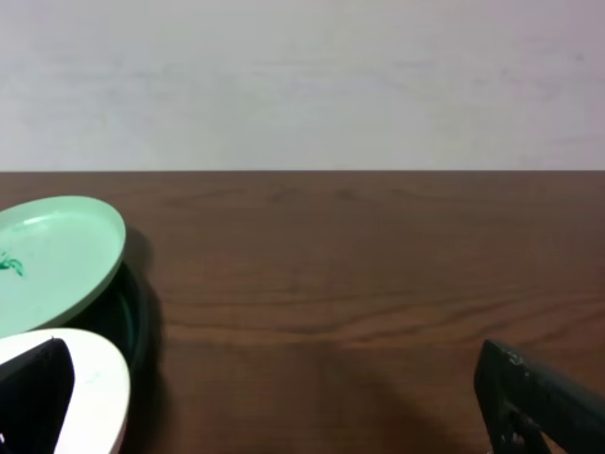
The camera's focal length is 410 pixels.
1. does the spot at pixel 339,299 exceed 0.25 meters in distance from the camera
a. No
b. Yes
b
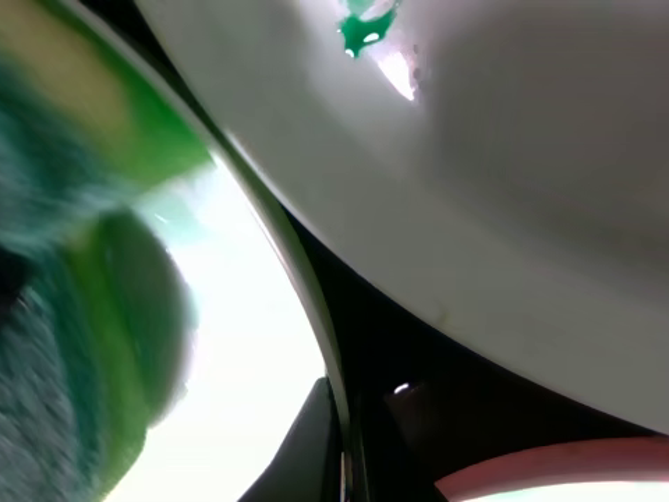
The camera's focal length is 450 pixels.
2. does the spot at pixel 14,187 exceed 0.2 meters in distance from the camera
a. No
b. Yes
a
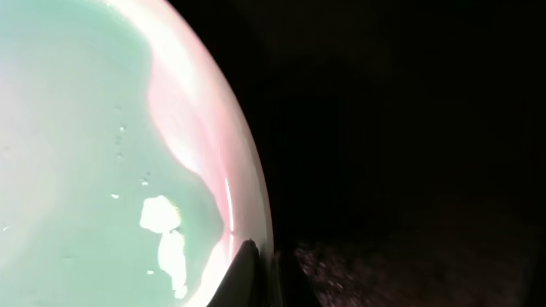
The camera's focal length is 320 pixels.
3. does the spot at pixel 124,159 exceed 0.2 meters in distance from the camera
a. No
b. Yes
a
